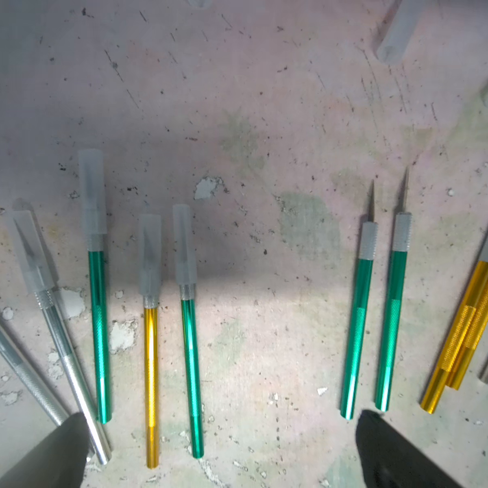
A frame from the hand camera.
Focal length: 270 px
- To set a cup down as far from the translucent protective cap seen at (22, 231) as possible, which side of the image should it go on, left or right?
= right
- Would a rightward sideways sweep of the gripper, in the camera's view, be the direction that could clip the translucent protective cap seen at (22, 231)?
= no
